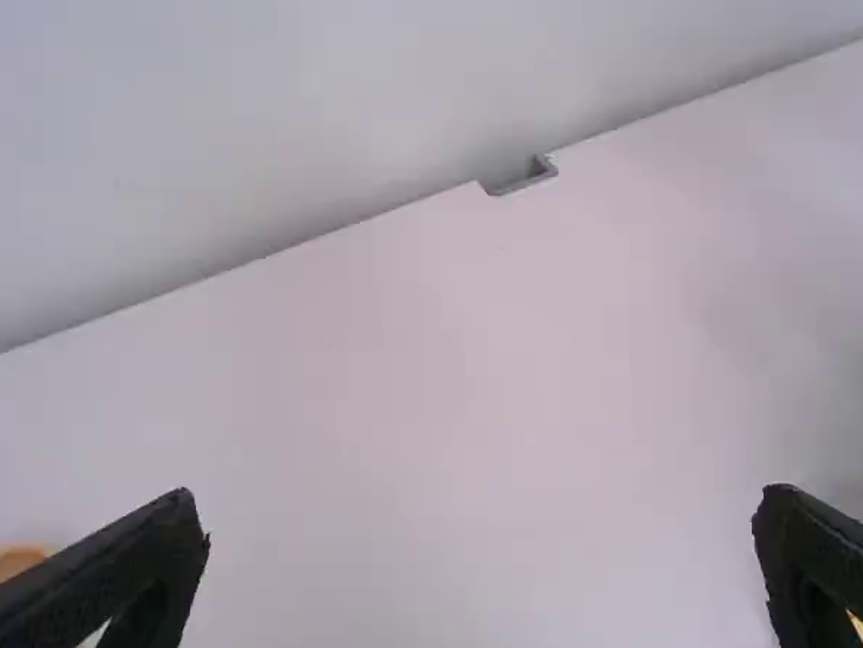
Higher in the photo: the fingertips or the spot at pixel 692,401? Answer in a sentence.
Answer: The spot at pixel 692,401 is higher in the photo.
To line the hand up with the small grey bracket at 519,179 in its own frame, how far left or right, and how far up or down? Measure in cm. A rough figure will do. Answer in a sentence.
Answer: Aligning the claw with the small grey bracket at 519,179 in the end effector's frame takes 4 cm right and 5 cm down.
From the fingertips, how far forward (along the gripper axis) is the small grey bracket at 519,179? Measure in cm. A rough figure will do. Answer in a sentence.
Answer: Along where the gripper points, the separation between its tips and the small grey bracket at 519,179 is 44 cm.
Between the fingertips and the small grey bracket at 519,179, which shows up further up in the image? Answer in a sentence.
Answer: In the image, the small grey bracket at 519,179 appears further up.
